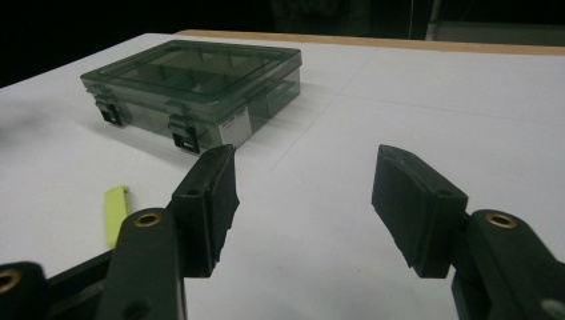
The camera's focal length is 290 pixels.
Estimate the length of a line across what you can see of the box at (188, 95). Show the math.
True size ≈ 20.3 cm
Edges: (87, 88), (285, 103)
Apparent size = √((285 − 87)² + (103 − 88)²) = 199 px
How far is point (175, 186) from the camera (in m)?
0.223
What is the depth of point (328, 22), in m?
1.071
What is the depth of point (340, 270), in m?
0.154
